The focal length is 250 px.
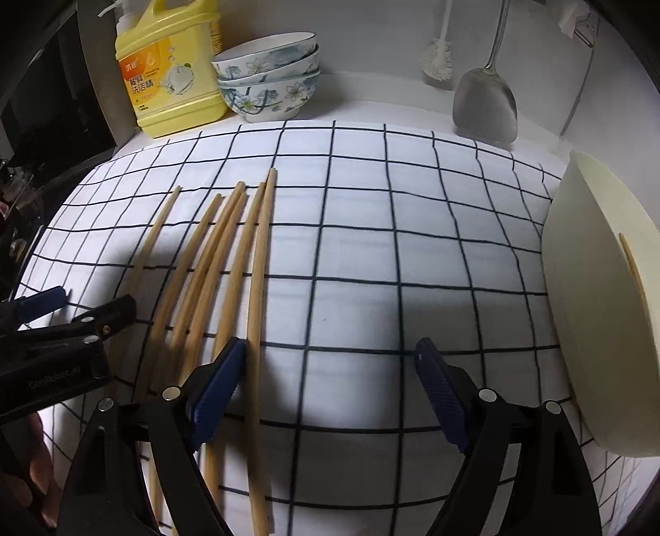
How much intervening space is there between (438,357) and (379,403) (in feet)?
0.118

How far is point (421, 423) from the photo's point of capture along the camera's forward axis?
10.1cm

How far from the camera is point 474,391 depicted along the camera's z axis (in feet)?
0.235

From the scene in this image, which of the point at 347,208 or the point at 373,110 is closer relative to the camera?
the point at 347,208

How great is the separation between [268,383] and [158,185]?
0.206 metres

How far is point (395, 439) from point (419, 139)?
23.6 centimetres

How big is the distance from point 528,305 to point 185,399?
192mm

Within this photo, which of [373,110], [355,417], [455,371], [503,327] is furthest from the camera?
[373,110]

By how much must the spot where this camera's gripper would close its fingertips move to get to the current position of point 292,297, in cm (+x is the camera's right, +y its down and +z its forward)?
(-2.2, -2.8, 0.5)

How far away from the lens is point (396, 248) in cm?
15.2

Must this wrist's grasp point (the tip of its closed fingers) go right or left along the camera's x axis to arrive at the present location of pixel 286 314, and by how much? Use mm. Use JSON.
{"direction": "left", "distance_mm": 24}

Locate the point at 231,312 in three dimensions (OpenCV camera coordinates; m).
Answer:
(-0.053, 0.016, 0.127)

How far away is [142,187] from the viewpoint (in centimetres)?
18.6

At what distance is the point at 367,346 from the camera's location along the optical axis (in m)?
0.121

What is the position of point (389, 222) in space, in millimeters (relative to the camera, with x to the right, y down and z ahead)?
(38, -39, 162)

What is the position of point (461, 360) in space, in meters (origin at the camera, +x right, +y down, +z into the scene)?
(0.069, 0.042, 0.117)

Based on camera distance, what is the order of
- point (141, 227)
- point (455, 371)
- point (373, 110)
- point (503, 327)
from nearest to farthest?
point (455, 371) < point (503, 327) < point (141, 227) < point (373, 110)

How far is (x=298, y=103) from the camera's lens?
0.740ft

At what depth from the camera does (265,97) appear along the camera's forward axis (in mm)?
198

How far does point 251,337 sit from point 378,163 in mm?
165

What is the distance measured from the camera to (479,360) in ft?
0.380

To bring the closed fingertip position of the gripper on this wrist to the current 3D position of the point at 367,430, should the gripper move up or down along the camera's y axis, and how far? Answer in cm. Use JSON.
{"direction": "down", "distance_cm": 3.1}

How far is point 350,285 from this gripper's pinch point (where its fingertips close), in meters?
0.036

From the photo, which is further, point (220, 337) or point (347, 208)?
point (347, 208)

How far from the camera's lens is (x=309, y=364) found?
4.58 inches

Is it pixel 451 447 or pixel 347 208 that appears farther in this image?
pixel 347 208

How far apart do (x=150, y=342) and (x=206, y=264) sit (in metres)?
0.059
